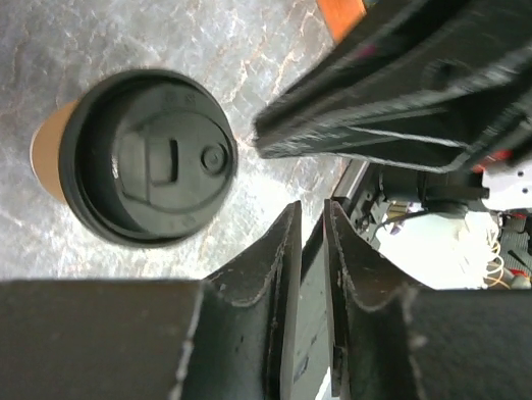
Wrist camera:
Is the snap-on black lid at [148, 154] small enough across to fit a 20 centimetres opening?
yes

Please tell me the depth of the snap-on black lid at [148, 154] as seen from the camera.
Approximately 177 millimetres.

